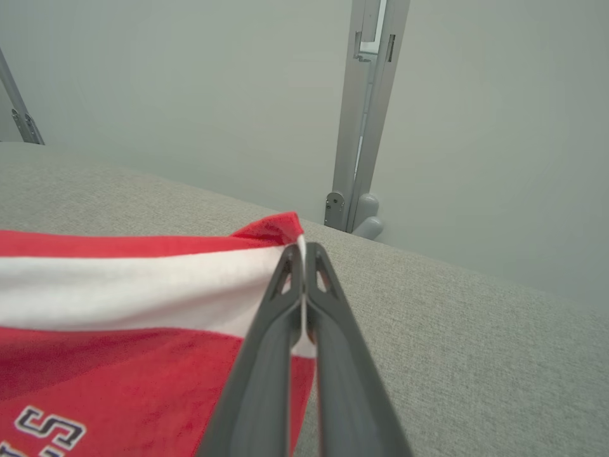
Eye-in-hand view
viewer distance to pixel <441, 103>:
44 cm.
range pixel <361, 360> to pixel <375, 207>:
50 cm.
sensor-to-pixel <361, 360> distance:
6 cm.
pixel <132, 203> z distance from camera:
31 cm.
